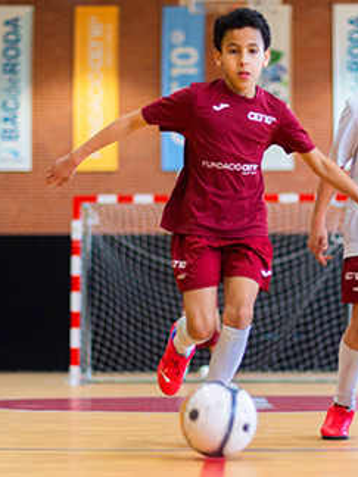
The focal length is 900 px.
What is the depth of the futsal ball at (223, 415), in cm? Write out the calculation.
Opposite edges: (179, 419), (258, 419)
Physical size: about 26.2 cm
Size in pixels = 258 - 179 = 79 px
Distance = focal length * physical size / size in pixels = 900 * 26.2 / 79 = 298.5 cm
